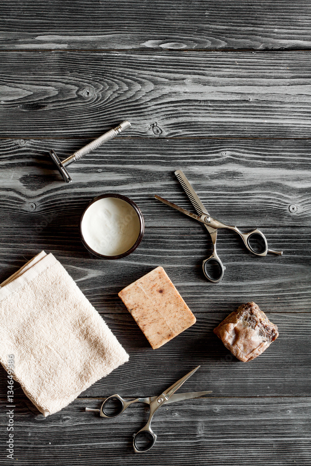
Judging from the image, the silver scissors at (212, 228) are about 16.7 cm long.
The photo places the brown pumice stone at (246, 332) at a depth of 47.3 cm.
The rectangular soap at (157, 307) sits 48.7 cm from the camera.
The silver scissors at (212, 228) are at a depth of 50.0 cm.
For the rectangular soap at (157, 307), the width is 6.1 cm.
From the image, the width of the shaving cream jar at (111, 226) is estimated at 7.7 cm.
